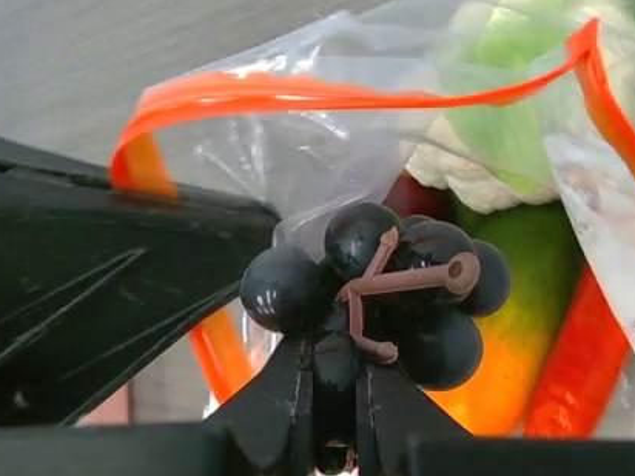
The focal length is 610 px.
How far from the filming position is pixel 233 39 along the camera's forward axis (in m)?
0.444

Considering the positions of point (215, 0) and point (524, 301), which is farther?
point (215, 0)

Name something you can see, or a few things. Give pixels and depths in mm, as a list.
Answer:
- orange-green fruit [523, 338]: 228 mm

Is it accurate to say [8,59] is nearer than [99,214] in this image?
No

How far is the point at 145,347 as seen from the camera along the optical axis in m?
0.150

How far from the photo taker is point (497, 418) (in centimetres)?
22.6

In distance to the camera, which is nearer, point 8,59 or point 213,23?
point 213,23

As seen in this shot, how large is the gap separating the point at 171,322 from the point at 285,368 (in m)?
0.054

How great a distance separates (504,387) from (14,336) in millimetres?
170

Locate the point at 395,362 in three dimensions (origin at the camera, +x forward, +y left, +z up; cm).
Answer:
(11.3, -1.5, -2.4)

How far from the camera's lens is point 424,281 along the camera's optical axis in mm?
118

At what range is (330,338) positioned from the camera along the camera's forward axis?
116mm

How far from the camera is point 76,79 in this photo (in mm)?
573

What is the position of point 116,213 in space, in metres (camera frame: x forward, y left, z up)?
(0.135, 0.044, 0.005)

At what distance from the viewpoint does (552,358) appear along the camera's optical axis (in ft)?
0.717

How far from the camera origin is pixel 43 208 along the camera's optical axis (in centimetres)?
12.7

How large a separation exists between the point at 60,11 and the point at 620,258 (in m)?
0.583

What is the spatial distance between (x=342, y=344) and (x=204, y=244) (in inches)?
1.95
